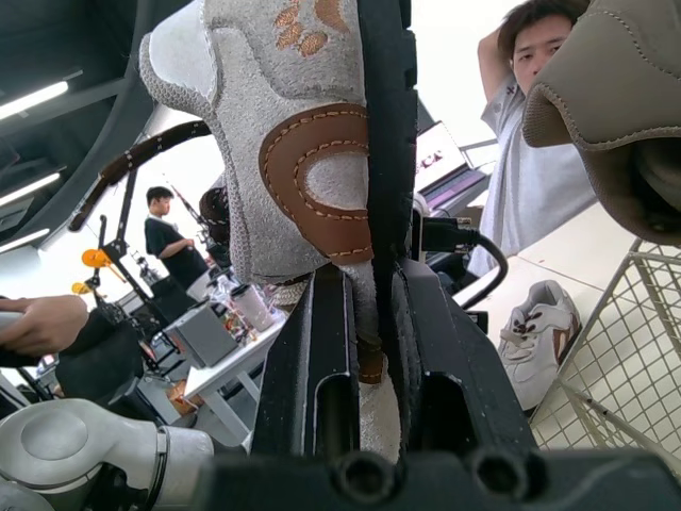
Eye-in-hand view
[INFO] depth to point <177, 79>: 10 cm
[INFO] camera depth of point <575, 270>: 59 cm
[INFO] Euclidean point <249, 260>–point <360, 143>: 4 cm
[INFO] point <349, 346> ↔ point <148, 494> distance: 31 cm
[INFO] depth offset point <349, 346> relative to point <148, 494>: -23 cm
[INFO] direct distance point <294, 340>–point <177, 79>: 7 cm
